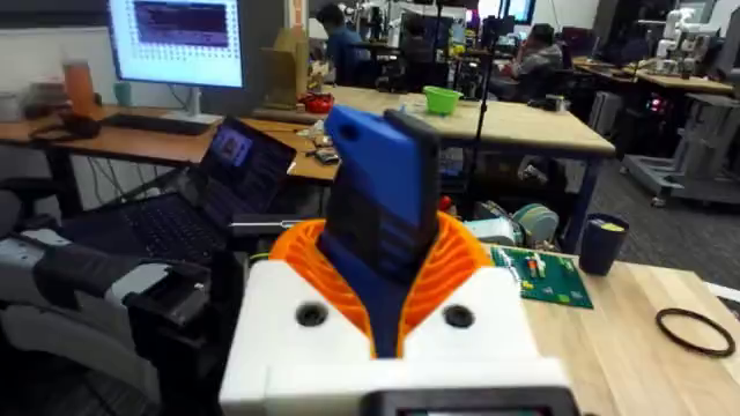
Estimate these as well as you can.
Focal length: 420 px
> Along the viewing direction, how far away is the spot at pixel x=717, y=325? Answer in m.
0.679 m
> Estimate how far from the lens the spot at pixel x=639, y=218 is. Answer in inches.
115.9 in
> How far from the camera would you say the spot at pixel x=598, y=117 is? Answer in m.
4.246 m
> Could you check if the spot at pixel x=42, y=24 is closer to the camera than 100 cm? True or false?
false
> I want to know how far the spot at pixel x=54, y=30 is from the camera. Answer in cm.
191.5 cm
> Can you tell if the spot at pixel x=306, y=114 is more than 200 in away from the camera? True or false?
false
